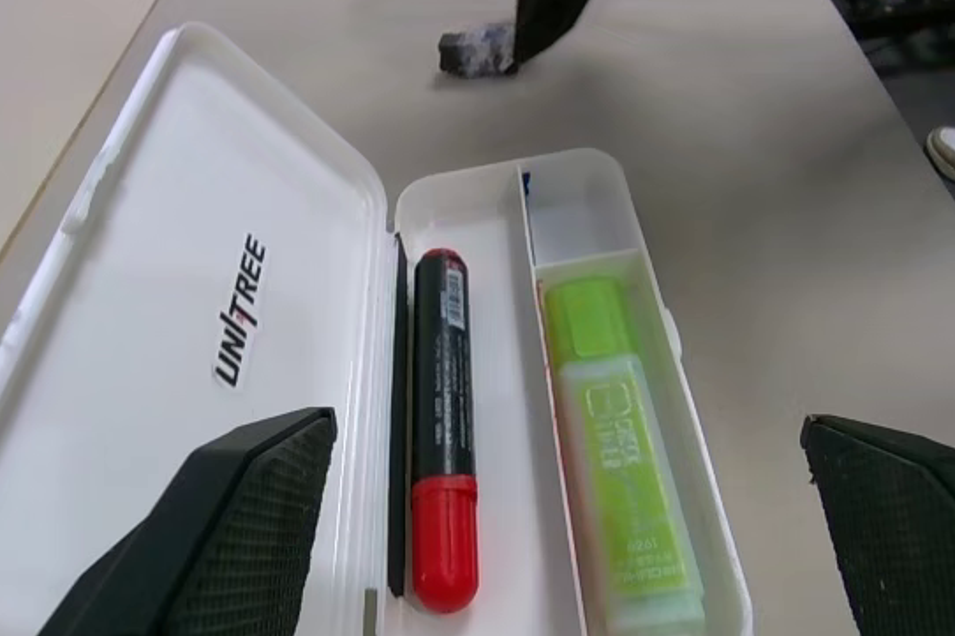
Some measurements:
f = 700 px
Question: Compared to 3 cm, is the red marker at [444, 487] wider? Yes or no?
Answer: no

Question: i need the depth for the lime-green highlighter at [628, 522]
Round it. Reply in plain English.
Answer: Close to 17 cm.

